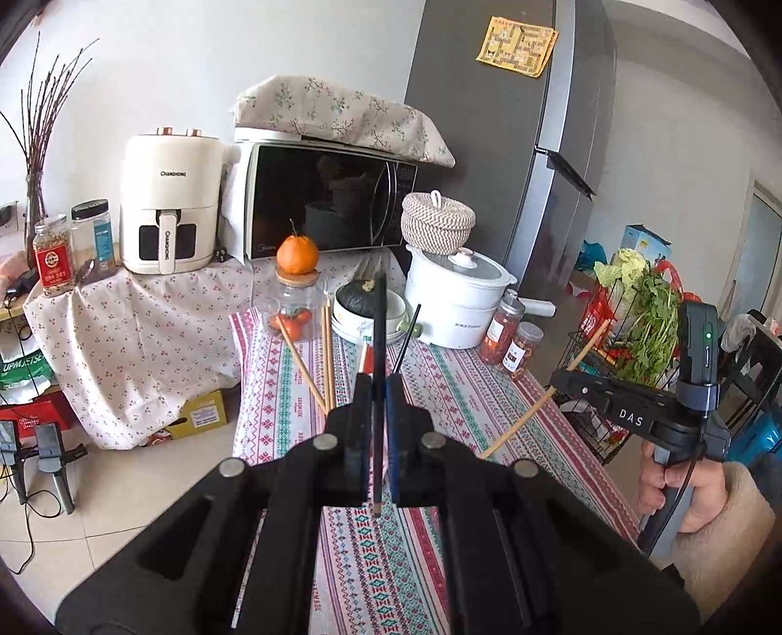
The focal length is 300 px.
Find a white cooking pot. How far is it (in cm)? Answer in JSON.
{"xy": [457, 289], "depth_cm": 57.1}
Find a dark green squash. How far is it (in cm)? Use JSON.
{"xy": [357, 296], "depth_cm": 58.1}
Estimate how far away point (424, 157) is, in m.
0.708
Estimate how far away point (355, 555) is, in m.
0.248
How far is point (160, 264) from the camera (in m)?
0.447
